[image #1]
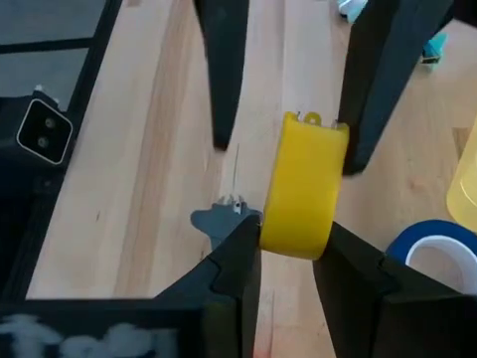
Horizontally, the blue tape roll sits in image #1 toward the right.
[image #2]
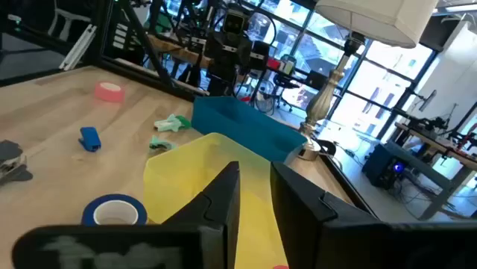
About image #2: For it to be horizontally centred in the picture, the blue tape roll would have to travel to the right.
